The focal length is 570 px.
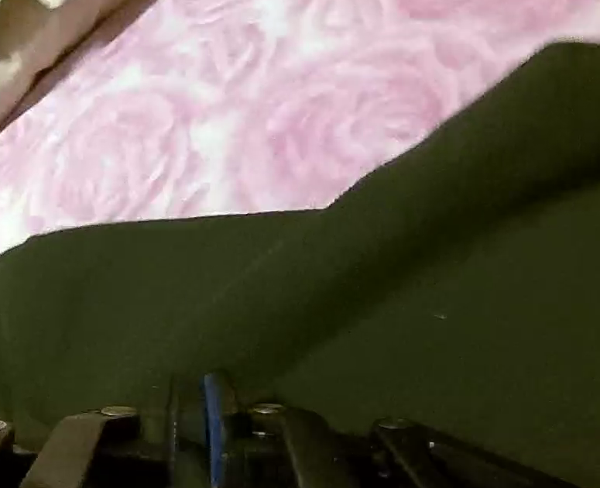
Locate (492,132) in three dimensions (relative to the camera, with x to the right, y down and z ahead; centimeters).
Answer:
(4.3, -2.4, 12.0)

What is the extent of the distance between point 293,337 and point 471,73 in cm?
9.3

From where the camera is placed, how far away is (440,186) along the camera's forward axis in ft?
0.398

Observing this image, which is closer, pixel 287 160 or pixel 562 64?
pixel 562 64

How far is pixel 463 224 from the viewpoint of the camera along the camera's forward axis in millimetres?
122

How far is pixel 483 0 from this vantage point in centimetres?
16.6

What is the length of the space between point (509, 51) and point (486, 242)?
0.068m

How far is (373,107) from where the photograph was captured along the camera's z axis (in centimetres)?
17.2

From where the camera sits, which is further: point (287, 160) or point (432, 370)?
point (287, 160)

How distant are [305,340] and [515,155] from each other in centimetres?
6.1

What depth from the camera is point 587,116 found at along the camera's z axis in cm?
11.5

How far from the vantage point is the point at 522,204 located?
120 millimetres

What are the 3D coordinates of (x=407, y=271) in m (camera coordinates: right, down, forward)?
(0.023, 0.006, 0.123)

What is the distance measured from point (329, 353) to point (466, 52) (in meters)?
0.100

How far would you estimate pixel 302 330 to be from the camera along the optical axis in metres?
0.126

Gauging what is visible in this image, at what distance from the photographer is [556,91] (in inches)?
4.60
